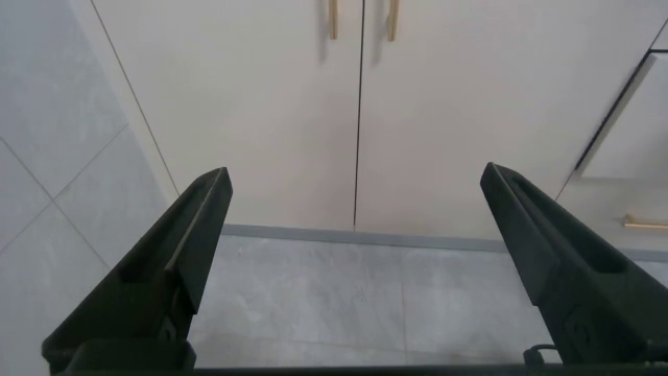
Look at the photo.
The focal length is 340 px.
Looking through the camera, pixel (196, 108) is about 24.2 inches away.
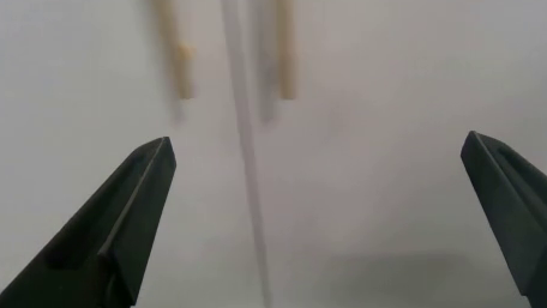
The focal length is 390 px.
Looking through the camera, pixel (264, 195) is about 16.3 inches away.
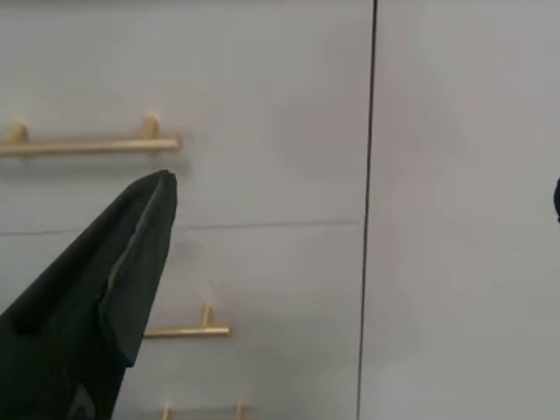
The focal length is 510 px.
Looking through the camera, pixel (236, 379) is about 24.8 inches away.
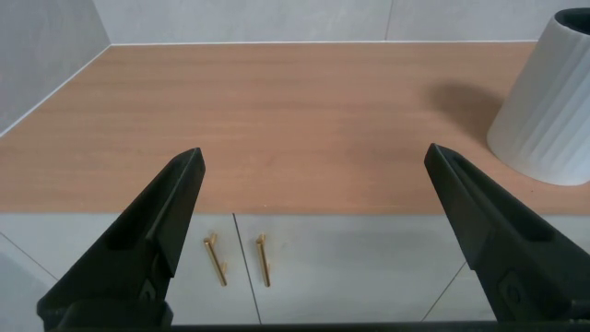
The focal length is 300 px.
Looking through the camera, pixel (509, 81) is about 26.9 inches away.
